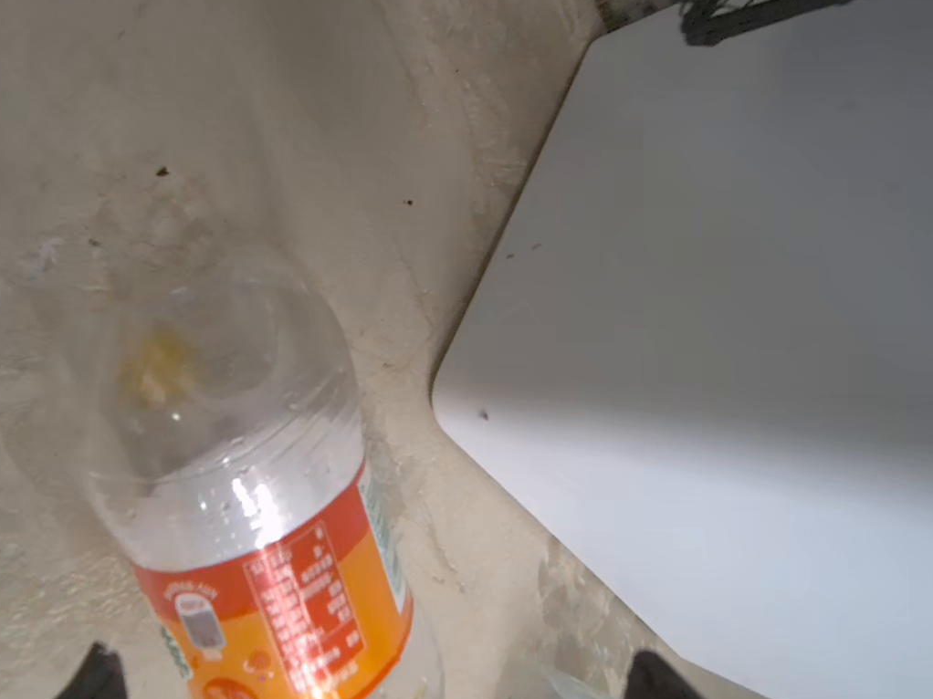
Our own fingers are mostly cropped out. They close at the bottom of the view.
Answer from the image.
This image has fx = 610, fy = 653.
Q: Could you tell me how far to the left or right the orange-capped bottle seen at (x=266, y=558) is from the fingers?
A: About 20 millimetres left.
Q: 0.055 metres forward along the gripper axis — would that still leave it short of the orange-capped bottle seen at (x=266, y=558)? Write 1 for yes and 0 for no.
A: 0
